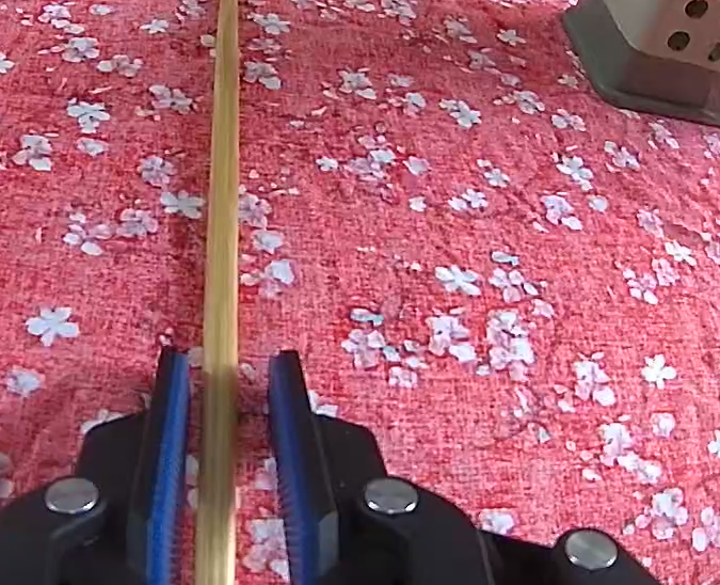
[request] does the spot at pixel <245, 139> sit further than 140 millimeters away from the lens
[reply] yes
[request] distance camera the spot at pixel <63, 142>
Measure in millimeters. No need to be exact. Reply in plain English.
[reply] Estimated at 158 millimeters.
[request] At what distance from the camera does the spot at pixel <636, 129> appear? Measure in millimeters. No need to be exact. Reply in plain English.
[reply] Roughly 217 millimeters from the viewpoint.
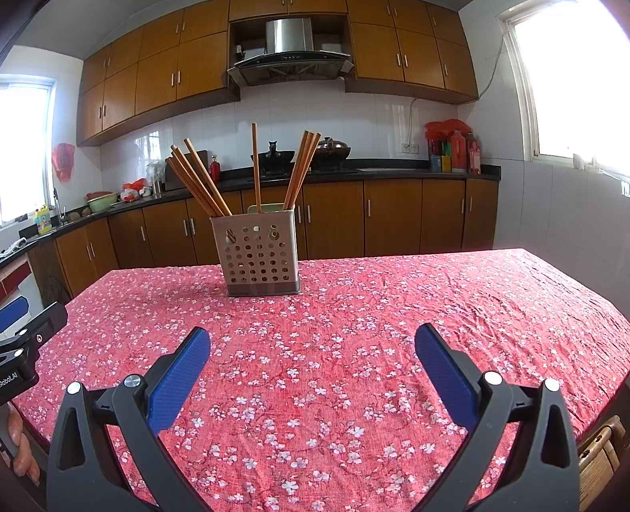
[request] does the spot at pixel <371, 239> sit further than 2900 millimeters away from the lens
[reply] no
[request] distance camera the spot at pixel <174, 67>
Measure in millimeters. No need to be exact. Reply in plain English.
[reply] Estimated at 1251 millimeters.
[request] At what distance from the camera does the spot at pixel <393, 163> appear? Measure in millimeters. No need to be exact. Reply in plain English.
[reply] Roughly 2010 millimeters from the viewpoint.
